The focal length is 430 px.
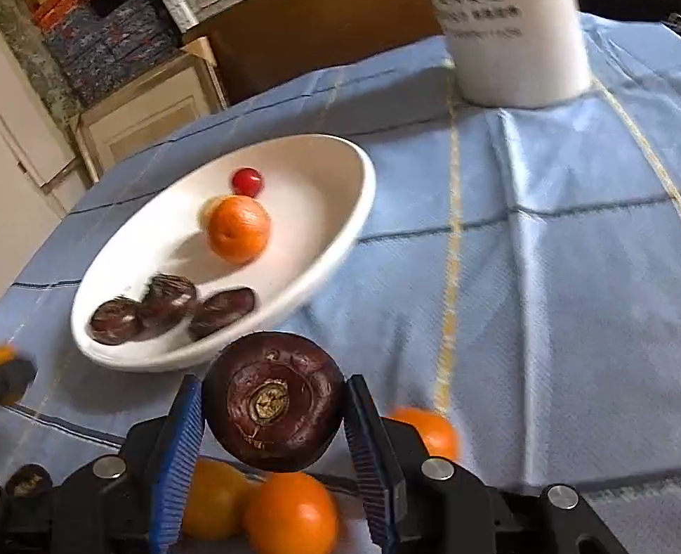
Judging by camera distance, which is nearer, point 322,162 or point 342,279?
point 342,279

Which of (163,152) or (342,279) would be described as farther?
(163,152)

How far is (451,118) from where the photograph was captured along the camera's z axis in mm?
373

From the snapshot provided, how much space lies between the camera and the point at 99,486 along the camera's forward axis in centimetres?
6.3

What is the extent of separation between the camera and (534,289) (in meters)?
0.211

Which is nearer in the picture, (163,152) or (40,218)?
(163,152)

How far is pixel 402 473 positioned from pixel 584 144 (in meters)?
0.298

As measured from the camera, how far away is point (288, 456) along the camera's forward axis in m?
0.106

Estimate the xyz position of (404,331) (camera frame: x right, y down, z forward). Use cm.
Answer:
(3.4, 2.8, 22.5)

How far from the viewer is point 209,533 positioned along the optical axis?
0.156 m

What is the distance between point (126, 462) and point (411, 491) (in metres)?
0.056

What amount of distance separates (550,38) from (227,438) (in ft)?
1.209

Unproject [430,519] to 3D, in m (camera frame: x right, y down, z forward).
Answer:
(0.018, 0.043, 0.068)

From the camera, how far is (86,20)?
115.5cm

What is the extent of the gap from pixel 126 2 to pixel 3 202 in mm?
811

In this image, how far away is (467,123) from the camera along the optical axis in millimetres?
355

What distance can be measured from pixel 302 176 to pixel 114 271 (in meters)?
0.189

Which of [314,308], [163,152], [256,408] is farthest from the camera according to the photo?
[163,152]

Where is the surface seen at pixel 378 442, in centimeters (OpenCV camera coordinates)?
(0.9, 3.5, 8.7)

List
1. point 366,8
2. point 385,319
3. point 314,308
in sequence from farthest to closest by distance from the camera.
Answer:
point 366,8
point 314,308
point 385,319

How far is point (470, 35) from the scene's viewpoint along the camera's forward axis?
322 millimetres

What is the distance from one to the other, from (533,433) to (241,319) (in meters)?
0.150

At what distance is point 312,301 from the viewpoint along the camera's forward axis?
26.5 cm
